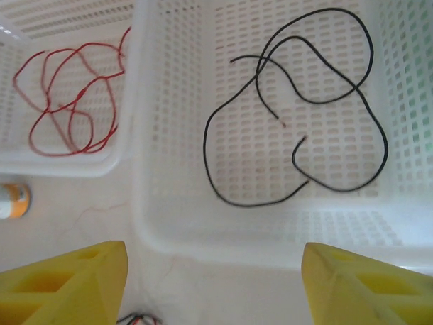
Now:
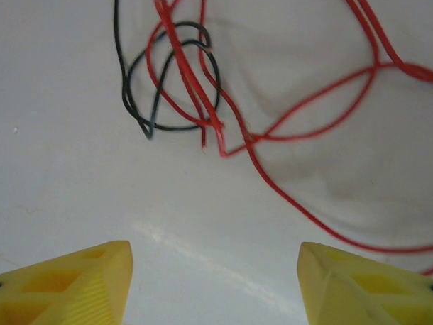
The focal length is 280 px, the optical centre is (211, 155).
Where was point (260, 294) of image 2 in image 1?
out of view
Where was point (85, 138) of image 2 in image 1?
out of view
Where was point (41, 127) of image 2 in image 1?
out of view
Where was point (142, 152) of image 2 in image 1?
out of view
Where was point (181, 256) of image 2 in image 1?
out of view
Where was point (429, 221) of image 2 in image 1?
out of view
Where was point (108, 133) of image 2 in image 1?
out of view
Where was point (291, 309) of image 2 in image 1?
out of view
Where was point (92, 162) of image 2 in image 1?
out of view
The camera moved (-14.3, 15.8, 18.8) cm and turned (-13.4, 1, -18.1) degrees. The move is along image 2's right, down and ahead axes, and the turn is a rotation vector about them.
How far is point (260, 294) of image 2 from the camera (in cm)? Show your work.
In image 1: out of view, so can't triangulate
Depth by eye ~ 17.7 cm
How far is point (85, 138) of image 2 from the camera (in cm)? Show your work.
In image 1: out of view, so can't triangulate
Depth by eye ~ 22.2 cm
